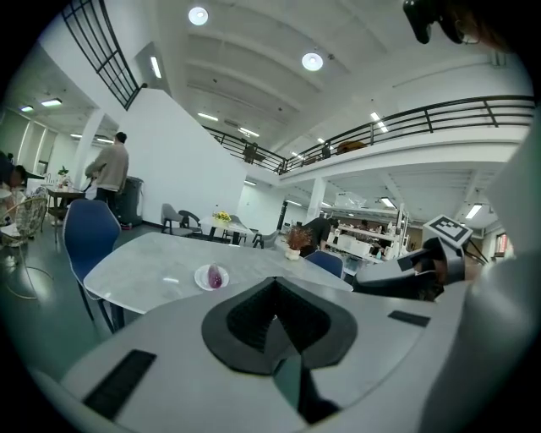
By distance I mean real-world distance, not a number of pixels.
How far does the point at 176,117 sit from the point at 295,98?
15.871ft

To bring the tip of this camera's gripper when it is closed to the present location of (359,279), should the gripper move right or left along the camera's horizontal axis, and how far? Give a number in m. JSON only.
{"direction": "right", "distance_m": 0.110}

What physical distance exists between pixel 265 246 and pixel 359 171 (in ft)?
8.097

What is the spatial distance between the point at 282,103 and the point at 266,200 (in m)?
4.813

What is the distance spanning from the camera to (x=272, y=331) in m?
0.241

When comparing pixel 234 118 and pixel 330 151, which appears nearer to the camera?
pixel 330 151

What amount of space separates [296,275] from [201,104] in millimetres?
8991

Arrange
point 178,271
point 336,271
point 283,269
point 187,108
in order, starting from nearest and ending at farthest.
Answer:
point 178,271 < point 283,269 < point 336,271 < point 187,108

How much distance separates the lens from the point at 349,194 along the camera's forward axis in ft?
7.863

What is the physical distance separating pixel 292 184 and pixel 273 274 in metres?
4.505

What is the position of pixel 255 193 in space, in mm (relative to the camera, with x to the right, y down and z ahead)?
(-799, -1092, 6119)

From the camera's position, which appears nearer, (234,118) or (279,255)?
(279,255)

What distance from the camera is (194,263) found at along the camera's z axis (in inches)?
20.15

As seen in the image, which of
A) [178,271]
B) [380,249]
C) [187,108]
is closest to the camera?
[178,271]

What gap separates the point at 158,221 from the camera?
2.526m

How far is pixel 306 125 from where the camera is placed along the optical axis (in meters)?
4.889

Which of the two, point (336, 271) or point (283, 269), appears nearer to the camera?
point (283, 269)

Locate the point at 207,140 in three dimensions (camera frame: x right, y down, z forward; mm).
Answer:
(-1701, -1975, 2882)

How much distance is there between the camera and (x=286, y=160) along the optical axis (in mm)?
5661

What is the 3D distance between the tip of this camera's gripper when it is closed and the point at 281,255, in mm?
924

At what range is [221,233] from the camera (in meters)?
2.979

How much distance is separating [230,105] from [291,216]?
7.011 meters

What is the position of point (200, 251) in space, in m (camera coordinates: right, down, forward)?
(-0.403, 0.203, 0.655)

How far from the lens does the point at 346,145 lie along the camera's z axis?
3.089 meters

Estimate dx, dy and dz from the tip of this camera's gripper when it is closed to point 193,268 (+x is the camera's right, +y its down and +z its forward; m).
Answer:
(-0.337, 0.170, 0.359)

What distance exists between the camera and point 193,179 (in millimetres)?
2840

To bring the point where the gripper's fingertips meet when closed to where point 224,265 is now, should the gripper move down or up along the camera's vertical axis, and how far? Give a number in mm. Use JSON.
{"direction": "down", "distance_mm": 192}
